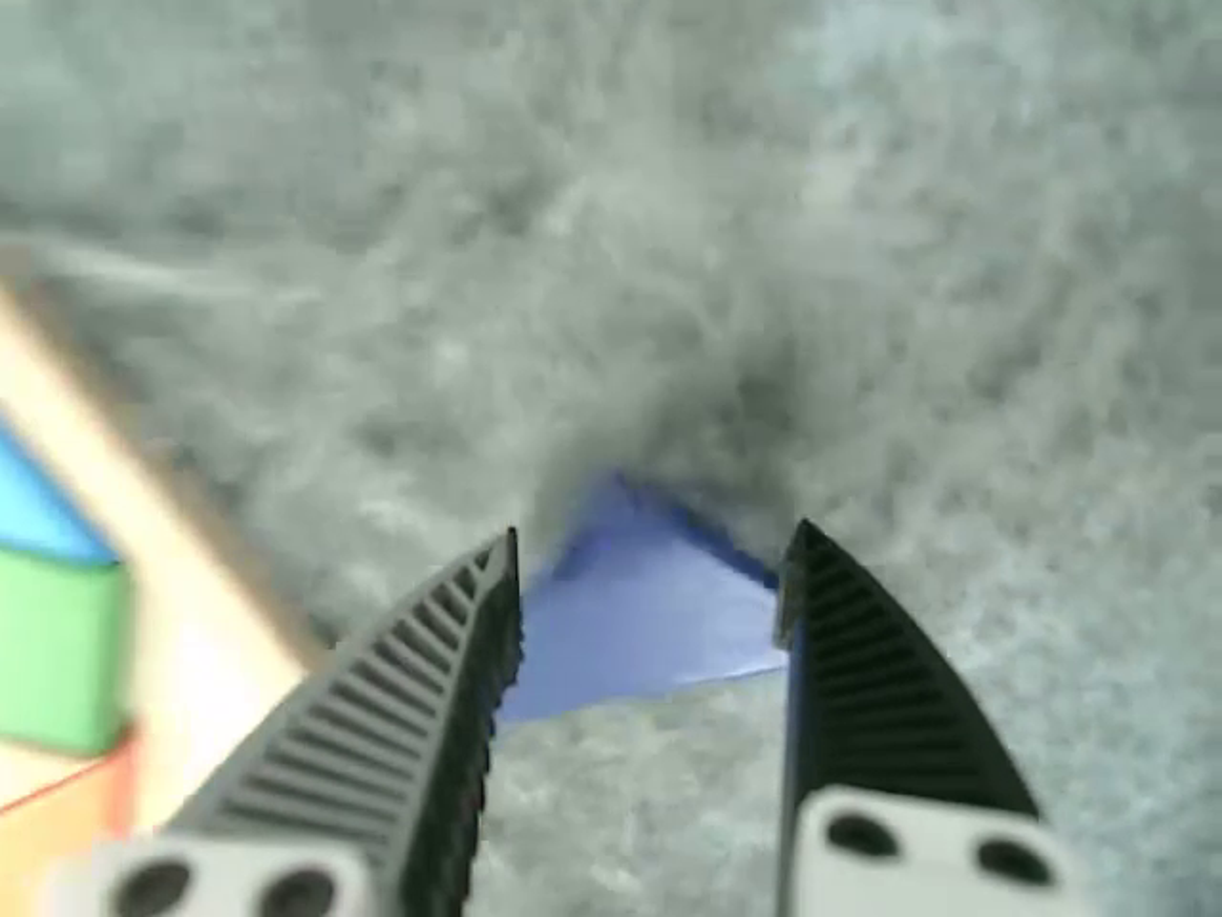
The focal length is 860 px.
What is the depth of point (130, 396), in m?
0.12
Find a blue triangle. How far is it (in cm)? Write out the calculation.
Position in the image: (652, 606)
Edge pixels: (605, 484), (646, 693)
Size in pixels = sqrt((646 - 605)^2 + (693 - 484)^2) = 213 px
Physical size ≈ 3.3 cm
Depth = focal length * physical size / size in pixels = 860 * 3.3 / 213 = 13.3 cm
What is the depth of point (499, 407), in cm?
12.3
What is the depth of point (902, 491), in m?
0.13
